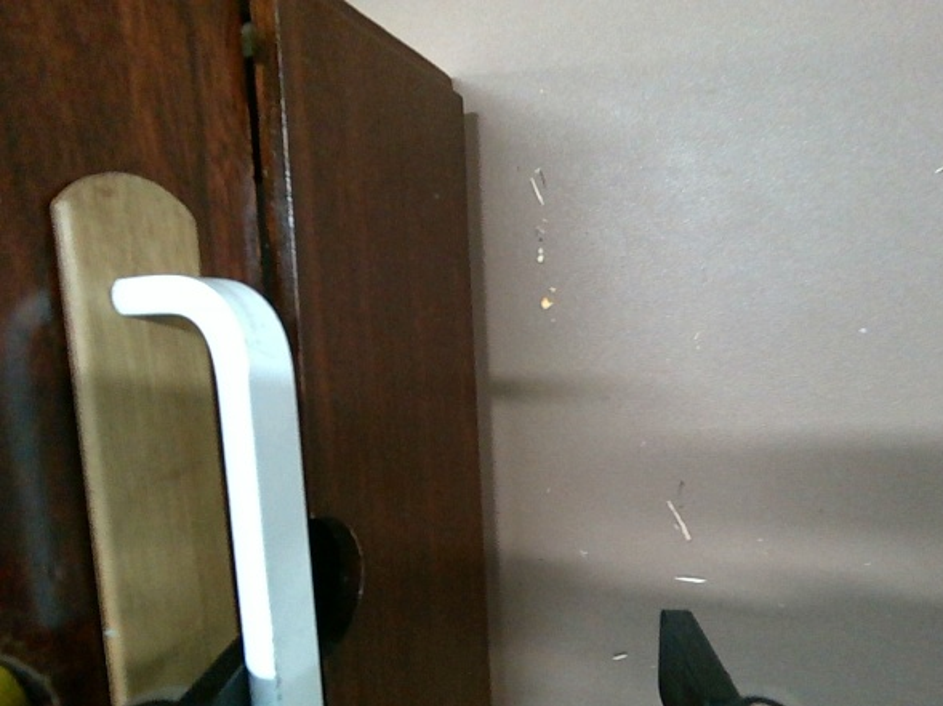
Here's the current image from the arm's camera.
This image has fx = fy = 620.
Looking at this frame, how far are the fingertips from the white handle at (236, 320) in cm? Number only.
10
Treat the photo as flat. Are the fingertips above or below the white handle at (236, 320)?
below
